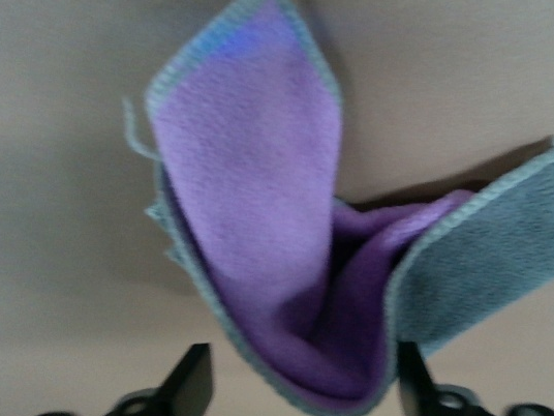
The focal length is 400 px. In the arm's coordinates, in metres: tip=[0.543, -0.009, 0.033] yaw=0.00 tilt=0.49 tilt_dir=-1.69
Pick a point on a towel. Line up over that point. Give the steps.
Towel: pixel (309, 259)
Spot straight below the gripper: (313, 294)
Gap right in the picture ≈ 0.002 m
Gap up in the picture ≈ 0.046 m
Picture right, in the arm's axes = (cos(yaw), sin(yaw)) = (cos(0.00), sin(0.00)) = (1.000, 0.000)
Picture up, in the arm's axes = (-sin(yaw), cos(yaw)) = (0.000, 1.000)
Move = gap right × picture right + gap up × picture up = 0.002 × (1.000, 0.000) + 0.046 × (0.000, 1.000) = (0.002, 0.046) m
New position = tip + move = (0.543, -0.009) + (0.002, 0.046) = (0.545, 0.037) m
Length of the move = √(0.002² + 0.046²) = 0.046 m
Lined up already (within 0.02 m)? 0.046 ≥ 0.02, so no
